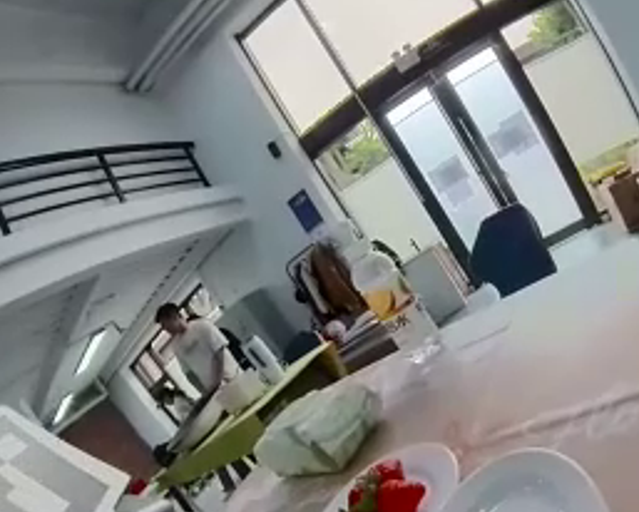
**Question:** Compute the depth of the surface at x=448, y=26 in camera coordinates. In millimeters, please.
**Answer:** about 3852 millimeters

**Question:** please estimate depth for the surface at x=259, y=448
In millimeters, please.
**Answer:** about 474 millimeters

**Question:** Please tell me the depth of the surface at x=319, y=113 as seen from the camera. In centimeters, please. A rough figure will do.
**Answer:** about 476 centimeters

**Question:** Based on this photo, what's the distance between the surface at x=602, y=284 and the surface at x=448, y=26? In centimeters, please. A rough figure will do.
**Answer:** about 444 centimeters

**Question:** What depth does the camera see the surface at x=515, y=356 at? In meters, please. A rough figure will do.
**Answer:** about 0.33 meters

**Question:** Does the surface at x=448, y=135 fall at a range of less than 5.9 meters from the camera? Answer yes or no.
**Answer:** yes

